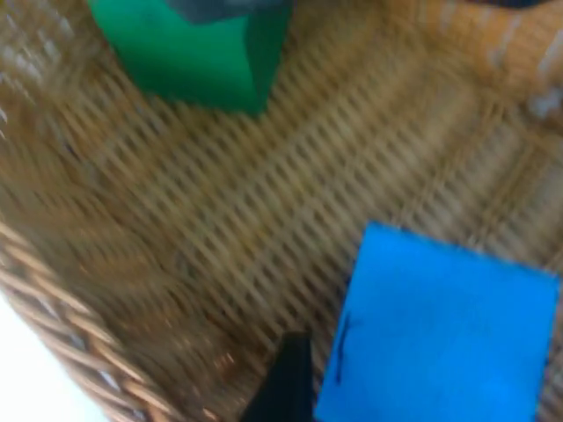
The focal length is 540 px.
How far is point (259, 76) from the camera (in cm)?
19.1
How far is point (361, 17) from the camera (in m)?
0.219
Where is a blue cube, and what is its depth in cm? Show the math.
Location: (440, 330)
Edges: (340, 320), (541, 377)
Size in the image = sqrt((541 - 340)^2 + (377 - 320)^2) = 209 px
Real size: about 4.8 cm
Distance = focal length * real size / size in the image = 540 * 4.8 / 209 = 12.4 cm
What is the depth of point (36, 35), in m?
0.205
